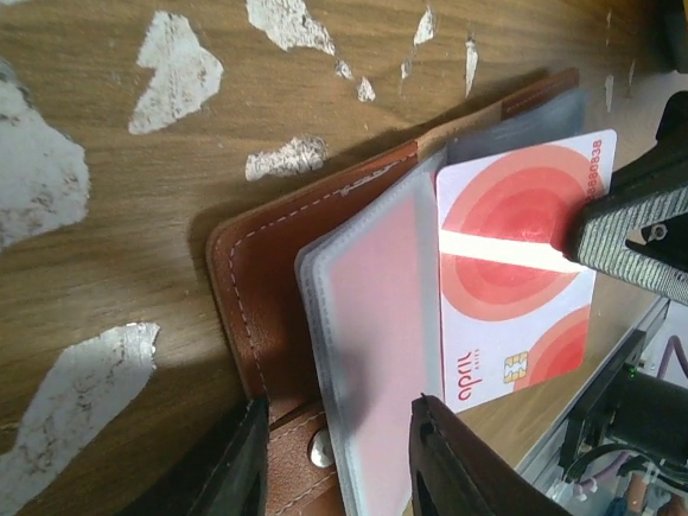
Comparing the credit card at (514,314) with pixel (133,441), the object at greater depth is the credit card at (514,314).
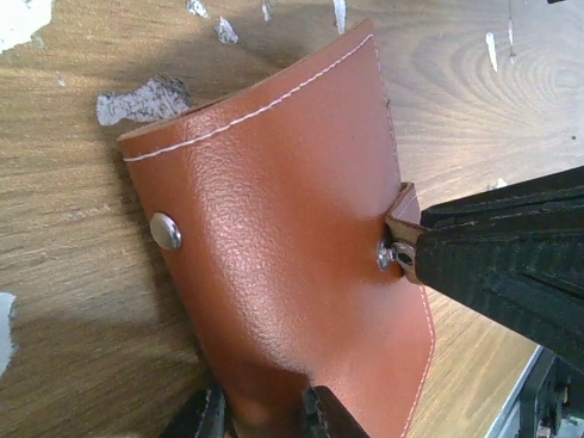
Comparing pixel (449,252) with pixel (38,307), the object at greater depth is pixel (449,252).
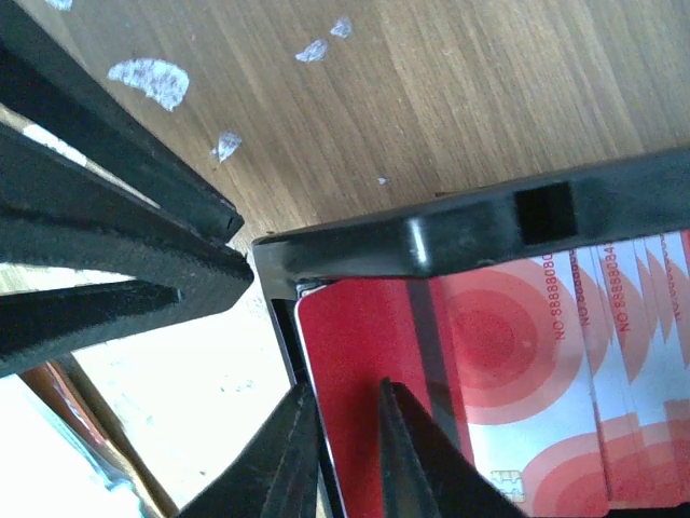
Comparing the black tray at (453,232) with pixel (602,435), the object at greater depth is pixel (602,435).
